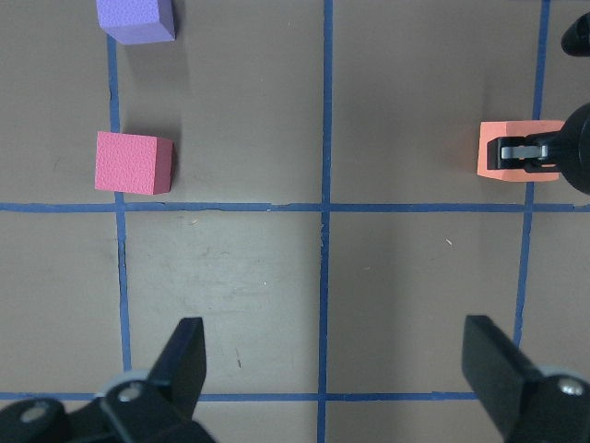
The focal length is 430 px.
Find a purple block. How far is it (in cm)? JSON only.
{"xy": [134, 22], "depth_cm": 41.5}
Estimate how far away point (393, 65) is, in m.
0.486
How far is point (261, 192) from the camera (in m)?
0.503
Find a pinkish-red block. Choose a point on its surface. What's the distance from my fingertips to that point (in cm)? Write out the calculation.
Where the fingertips would meet: pixel (333, 324), depth ≈ 15.9 cm
Pinkish-red block: pixel (134, 163), depth ≈ 43.8 cm
Forward = object depth − fingertip depth = 43.8 − 15.9 = 27.9 cm
Right of the fingertips ≈ -18.2 cm
Down from the fingertips ≈ -9.6 cm
Total distance = √(forward² + right² + down²) = √(27.9² + (-18.2)² + (-9.6)²) = 34.7 cm
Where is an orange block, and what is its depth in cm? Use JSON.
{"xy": [492, 129], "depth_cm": 46.4}
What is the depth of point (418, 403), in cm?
54.4
